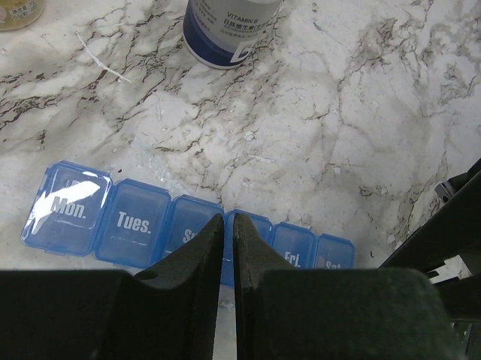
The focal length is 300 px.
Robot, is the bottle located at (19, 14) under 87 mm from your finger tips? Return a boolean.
False
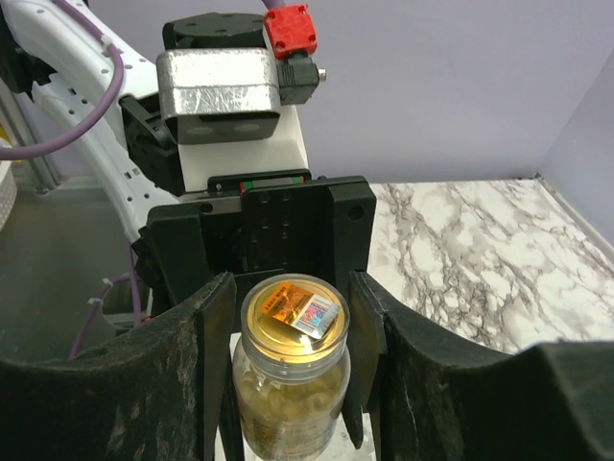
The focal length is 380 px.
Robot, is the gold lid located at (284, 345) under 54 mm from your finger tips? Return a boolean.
True
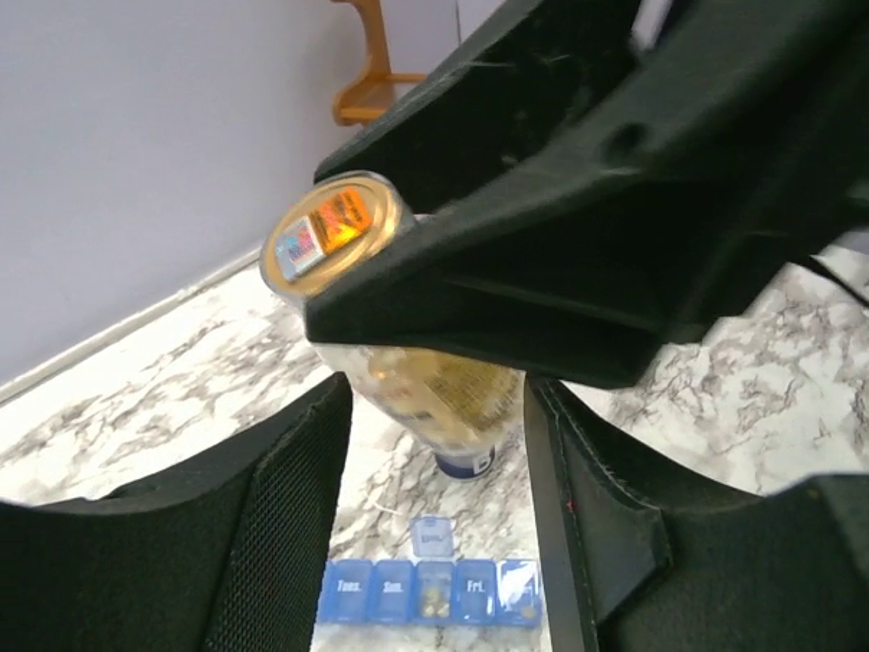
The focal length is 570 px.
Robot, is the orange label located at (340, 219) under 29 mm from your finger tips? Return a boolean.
False
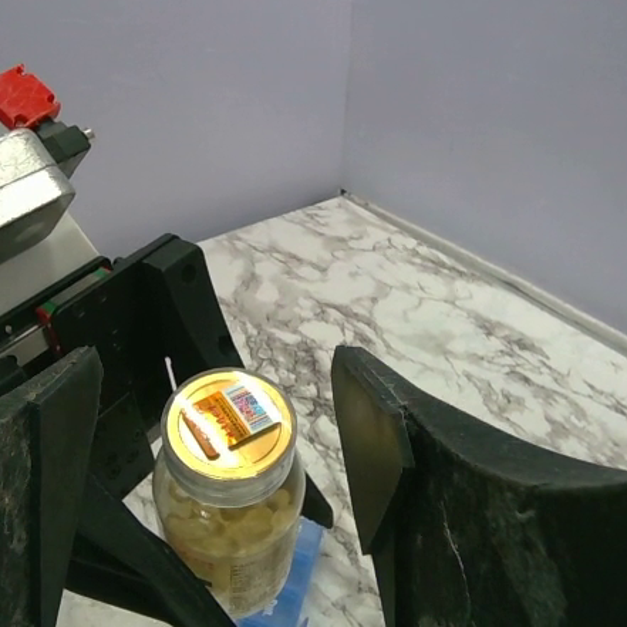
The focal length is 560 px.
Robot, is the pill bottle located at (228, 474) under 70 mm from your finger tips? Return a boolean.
True
